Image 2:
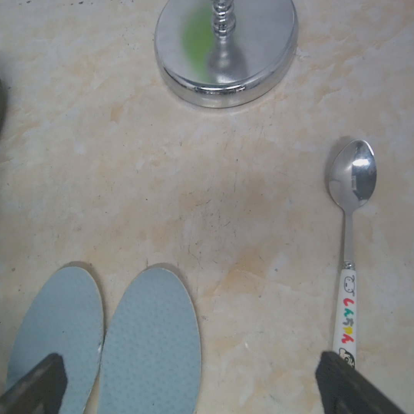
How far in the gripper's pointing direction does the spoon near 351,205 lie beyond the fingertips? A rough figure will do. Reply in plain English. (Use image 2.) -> 13 cm or so.
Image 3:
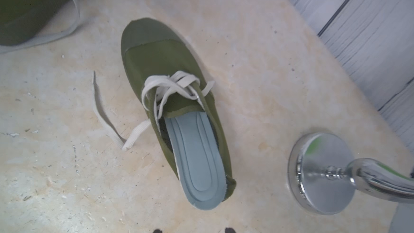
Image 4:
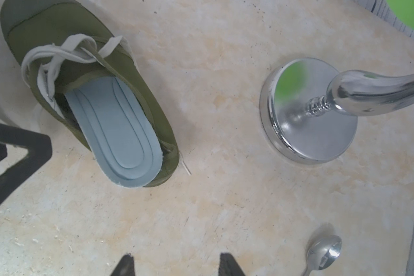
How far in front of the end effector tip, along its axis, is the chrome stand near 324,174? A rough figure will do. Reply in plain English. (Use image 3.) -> 17 cm from the fingertips.
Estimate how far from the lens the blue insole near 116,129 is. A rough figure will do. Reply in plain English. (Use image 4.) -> That's 21 cm.
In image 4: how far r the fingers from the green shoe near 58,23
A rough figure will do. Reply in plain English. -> I'd put it at 24 cm.
